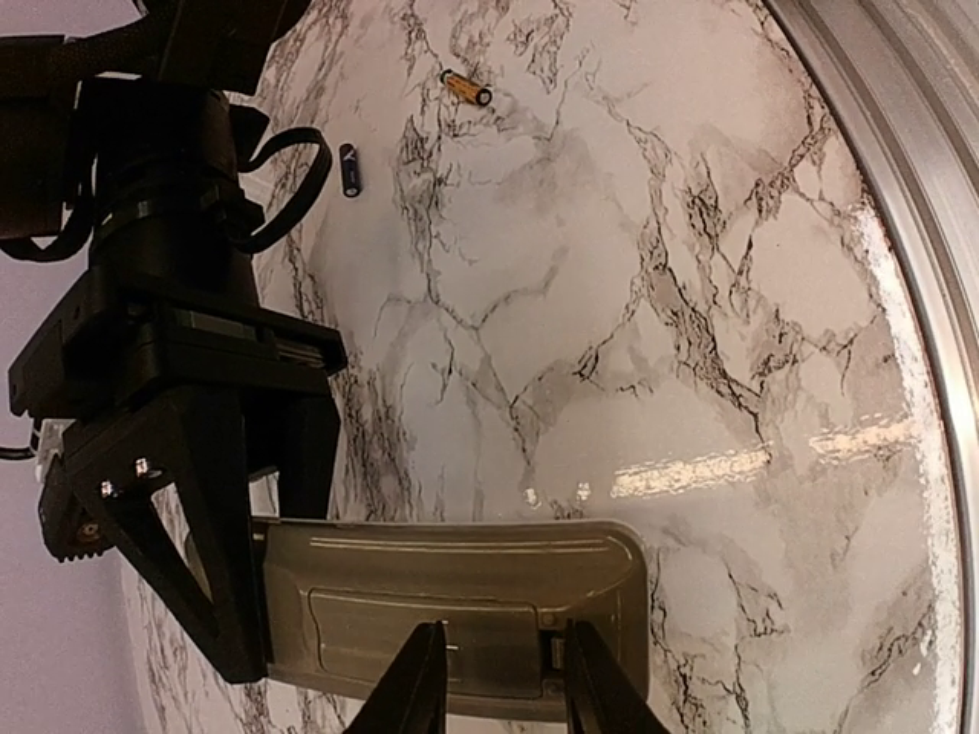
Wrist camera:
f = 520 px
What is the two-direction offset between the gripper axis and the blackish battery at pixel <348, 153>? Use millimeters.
102mm to the left; 96mm up
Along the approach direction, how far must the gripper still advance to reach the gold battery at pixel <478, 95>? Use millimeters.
235mm
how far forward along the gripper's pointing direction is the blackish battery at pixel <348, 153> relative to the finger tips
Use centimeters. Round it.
28cm
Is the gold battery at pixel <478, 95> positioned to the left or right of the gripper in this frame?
left
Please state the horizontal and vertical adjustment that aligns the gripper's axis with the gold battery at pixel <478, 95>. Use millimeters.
14mm to the left; 125mm up
